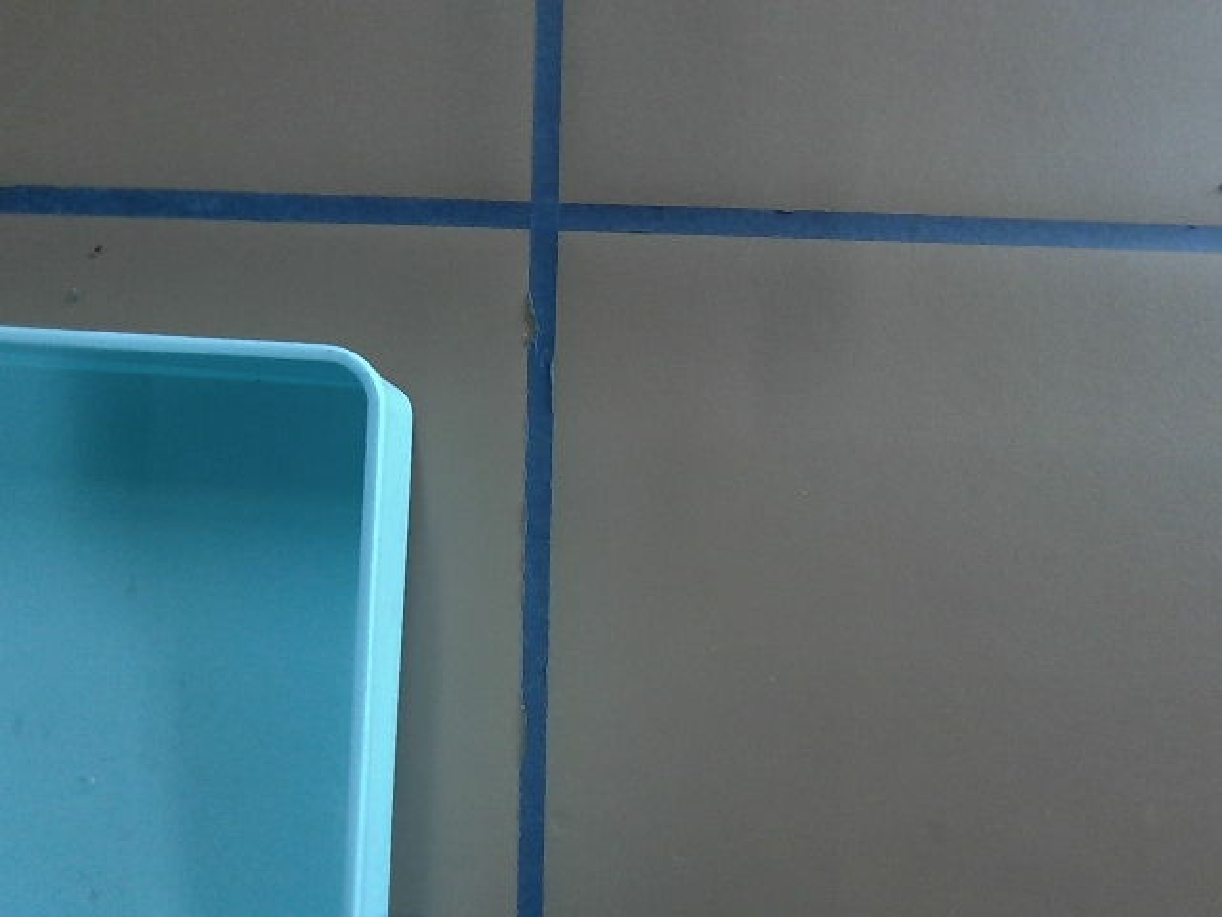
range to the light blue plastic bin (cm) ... 32.3
